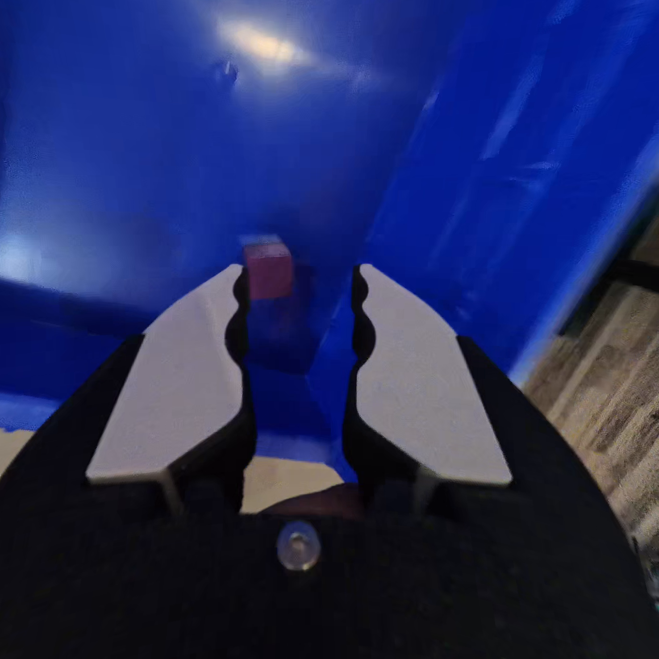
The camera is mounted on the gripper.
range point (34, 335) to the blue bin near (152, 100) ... 0.114 meters
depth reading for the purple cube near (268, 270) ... 0.153 meters
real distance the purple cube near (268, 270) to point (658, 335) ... 1.963 meters
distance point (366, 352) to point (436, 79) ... 0.146 meters
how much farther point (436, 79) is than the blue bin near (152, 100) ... 0.032 meters
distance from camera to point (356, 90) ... 0.155 meters
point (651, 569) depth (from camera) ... 2.611 meters
